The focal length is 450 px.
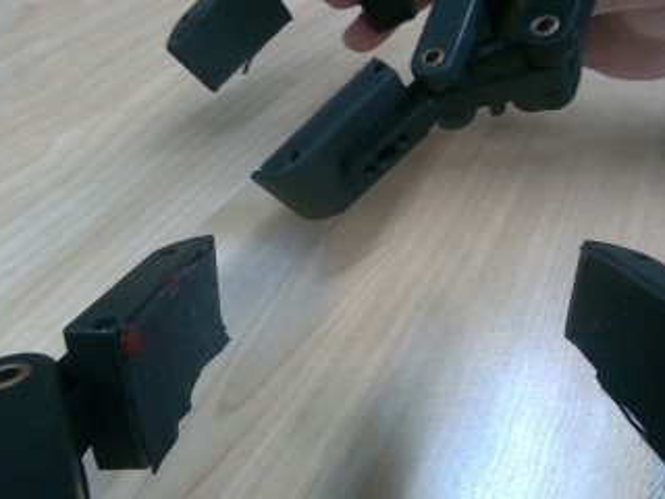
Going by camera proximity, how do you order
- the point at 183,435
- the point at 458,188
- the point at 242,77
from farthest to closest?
1. the point at 242,77
2. the point at 458,188
3. the point at 183,435

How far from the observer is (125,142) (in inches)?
7.82

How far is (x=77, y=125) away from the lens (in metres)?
0.201

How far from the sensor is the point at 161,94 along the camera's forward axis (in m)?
0.219

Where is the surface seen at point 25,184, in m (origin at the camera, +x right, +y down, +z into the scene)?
(-0.120, -0.026, 0.180)

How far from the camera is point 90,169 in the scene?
188 millimetres

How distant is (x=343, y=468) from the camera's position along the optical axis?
131 millimetres

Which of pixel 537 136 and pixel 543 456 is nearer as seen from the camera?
pixel 543 456

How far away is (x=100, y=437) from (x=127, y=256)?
10.8 centimetres

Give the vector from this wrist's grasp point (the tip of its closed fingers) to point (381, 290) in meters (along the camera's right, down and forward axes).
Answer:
(0.003, 0.009, 0.056)

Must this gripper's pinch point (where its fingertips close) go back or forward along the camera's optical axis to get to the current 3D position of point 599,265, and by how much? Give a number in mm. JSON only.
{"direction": "back", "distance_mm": 29}

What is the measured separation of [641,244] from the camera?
0.197 m

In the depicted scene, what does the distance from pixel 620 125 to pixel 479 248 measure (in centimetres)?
14.1

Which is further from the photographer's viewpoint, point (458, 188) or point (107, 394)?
point (458, 188)

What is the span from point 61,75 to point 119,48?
33 mm

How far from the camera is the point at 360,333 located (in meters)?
0.157

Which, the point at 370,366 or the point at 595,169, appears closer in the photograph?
the point at 370,366

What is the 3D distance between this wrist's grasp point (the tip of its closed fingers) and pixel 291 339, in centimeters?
5.6

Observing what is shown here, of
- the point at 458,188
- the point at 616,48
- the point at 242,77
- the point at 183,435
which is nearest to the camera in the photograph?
the point at 183,435

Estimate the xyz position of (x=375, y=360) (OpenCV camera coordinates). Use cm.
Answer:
(1.5, 3.8, 15.2)

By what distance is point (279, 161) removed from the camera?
0.328 feet

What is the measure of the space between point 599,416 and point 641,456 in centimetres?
1.6

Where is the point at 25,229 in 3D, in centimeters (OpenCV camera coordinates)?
(-11.2, -0.7, 16.8)

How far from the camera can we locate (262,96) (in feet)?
0.745

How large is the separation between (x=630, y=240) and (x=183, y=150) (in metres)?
0.204

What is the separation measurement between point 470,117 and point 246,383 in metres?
0.102

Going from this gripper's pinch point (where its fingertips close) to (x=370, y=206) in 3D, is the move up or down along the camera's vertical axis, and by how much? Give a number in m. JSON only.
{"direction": "up", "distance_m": 0.025}
